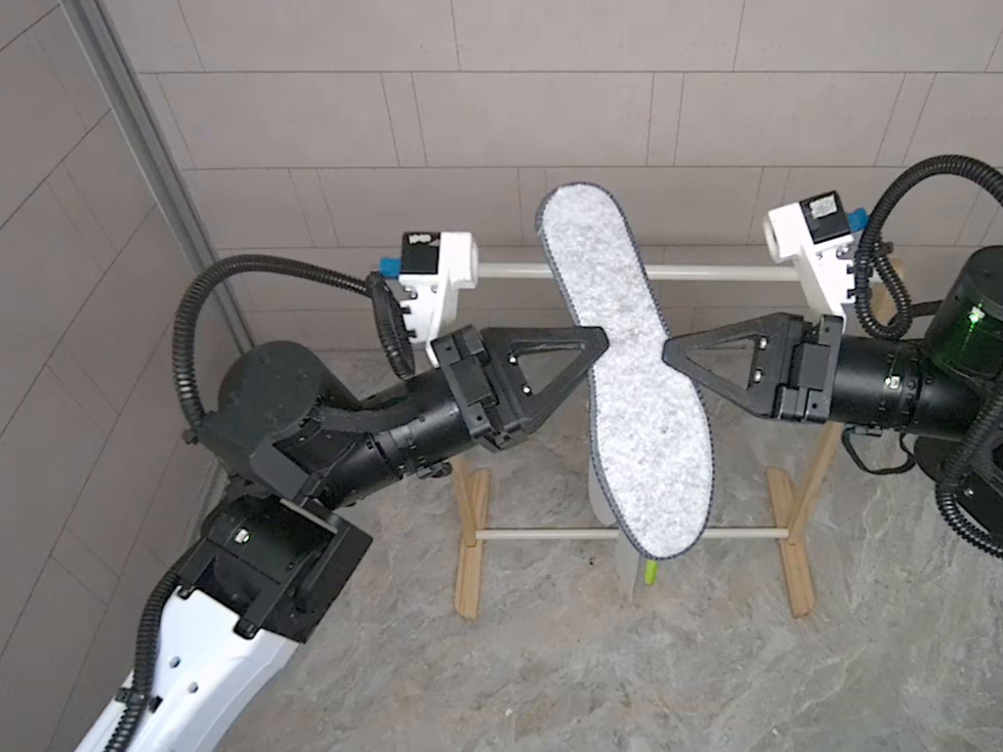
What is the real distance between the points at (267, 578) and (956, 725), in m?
0.79
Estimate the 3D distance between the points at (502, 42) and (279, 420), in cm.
68.3
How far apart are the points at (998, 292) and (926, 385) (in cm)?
7.8
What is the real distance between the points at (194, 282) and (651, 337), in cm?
26.9
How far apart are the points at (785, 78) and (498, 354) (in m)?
0.66
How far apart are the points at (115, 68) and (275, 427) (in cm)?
75.1
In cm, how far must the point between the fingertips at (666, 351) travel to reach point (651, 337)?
1.6
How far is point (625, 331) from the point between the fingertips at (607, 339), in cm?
1.6
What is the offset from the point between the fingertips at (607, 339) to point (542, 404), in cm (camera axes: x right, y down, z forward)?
-4.0, 4.1, -2.3
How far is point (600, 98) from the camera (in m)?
0.94
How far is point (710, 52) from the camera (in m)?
0.91
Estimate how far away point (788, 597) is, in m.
0.95
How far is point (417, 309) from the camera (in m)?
0.49
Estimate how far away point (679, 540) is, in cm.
49.6
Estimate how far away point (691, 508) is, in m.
0.49
